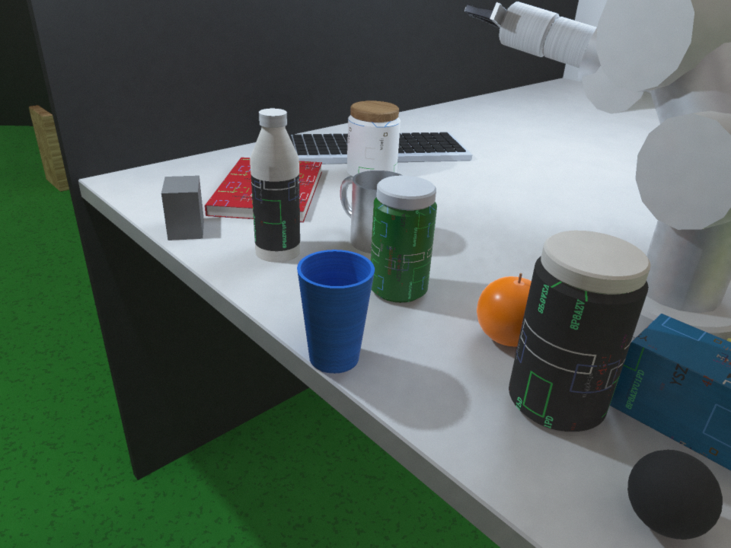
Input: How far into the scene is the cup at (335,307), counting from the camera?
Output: It's roughly 487 mm from the lens.
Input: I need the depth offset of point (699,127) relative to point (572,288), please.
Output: Point (699,127) is farther by 83 mm.
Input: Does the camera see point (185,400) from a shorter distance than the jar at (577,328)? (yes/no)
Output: no
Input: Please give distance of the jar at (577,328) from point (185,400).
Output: Estimated: 993 mm.
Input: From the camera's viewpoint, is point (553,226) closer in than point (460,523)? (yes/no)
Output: yes
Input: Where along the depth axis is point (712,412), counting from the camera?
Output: About 447 mm.
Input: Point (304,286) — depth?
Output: It's 490 mm away.
